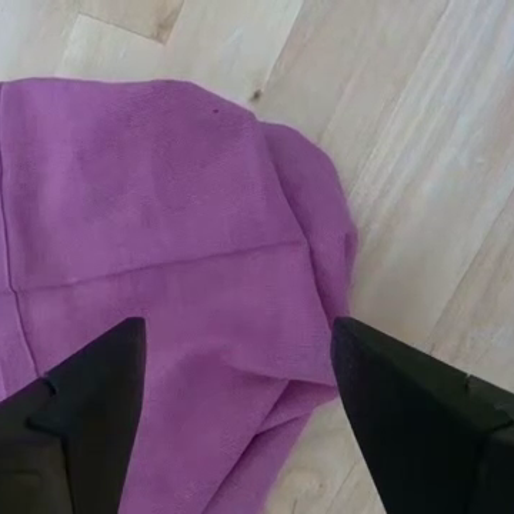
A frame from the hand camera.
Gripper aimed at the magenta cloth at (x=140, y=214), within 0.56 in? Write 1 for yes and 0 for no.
0
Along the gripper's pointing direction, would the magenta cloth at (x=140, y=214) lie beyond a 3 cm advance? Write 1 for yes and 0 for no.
1
